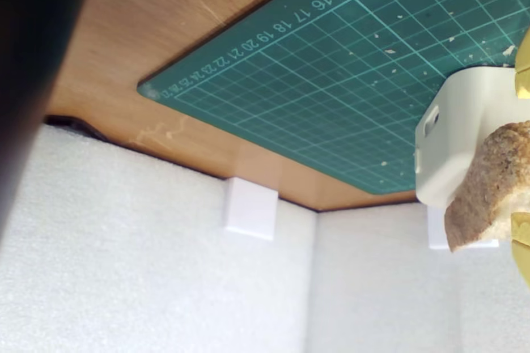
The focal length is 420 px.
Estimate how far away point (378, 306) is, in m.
0.488
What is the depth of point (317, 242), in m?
0.576
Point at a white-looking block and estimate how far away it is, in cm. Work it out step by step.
Location: (251, 200)
Opposite edges: (247, 234), (253, 183)
Apparent size = √((253 − 247)² + (234 − 183)²) = 51 px
Physical size ≈ 6.1 cm
Distance = focal length × physical size ÷ apparent size = 420 × 6.1 ÷ 51 = 50.2 cm
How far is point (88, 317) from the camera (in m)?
0.369
